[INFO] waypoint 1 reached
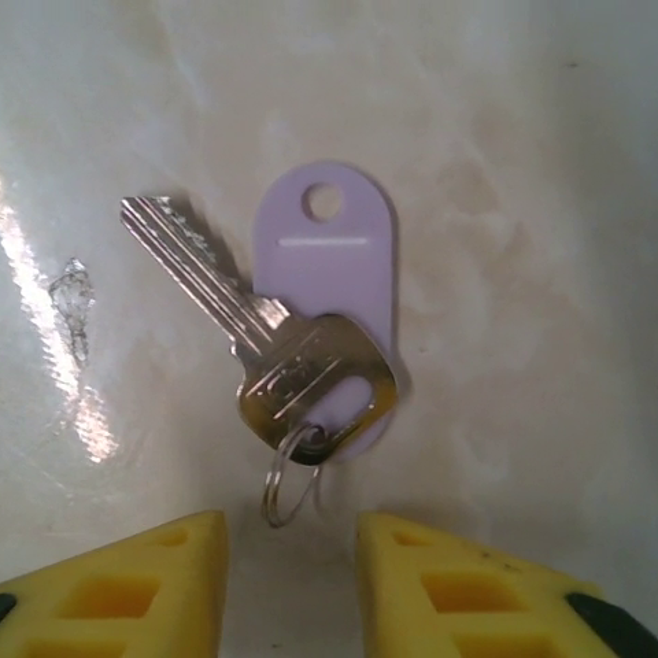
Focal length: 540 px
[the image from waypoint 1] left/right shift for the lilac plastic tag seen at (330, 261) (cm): right by 0.6
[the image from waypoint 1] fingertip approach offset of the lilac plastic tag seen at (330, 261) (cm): 1.5
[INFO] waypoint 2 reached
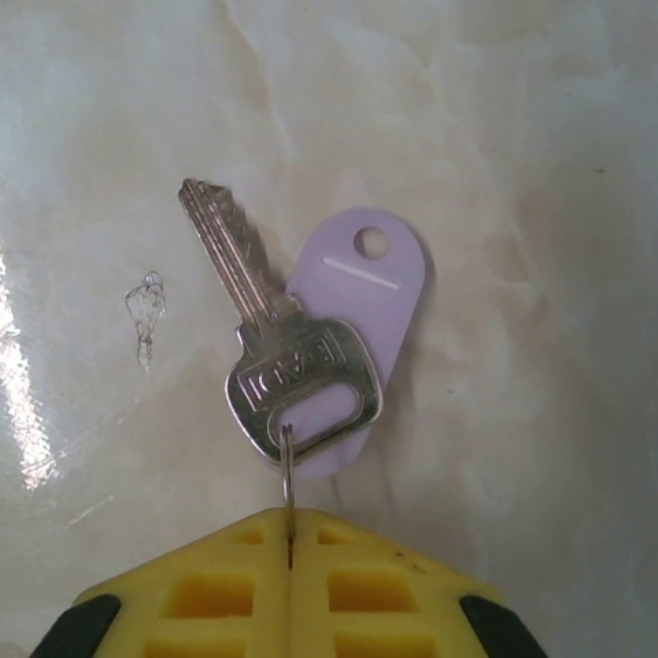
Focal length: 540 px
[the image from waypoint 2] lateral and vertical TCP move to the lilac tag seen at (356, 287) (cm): right by 1.2 / up by 3.7
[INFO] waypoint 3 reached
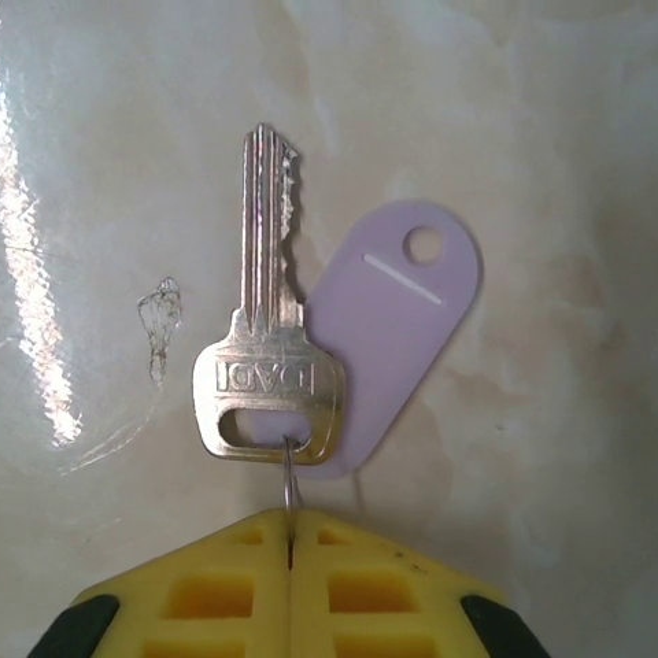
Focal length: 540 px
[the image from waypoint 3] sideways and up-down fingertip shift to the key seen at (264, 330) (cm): left by 0.5 / up by 3.4
